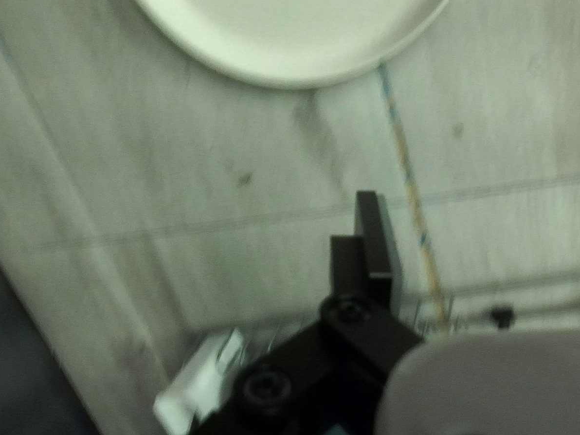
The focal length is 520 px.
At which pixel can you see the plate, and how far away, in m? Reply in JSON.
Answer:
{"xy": [294, 11], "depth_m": 0.352}

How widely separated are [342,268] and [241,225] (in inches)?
13.38

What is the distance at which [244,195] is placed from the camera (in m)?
0.443

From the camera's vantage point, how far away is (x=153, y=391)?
24.68 inches

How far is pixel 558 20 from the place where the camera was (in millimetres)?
301

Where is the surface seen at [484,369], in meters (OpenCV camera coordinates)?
(0.028, 0.022, 0.074)

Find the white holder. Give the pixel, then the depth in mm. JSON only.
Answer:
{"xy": [197, 382], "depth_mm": 492}

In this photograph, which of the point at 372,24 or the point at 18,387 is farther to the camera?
the point at 18,387

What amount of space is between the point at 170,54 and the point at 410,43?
0.597ft

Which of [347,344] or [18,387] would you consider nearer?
[347,344]

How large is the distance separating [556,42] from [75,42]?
354mm

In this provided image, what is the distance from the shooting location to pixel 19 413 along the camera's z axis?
64.3 cm

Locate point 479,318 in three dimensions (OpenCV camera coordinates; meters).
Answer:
(0.155, 0.082, 0.420)

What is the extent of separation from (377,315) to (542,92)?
0.918 ft

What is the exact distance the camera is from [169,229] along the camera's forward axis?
492mm

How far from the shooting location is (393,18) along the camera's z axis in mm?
330

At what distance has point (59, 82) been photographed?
1.492 feet

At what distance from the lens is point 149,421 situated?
66.1 cm

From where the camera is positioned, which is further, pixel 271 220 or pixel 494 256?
pixel 271 220
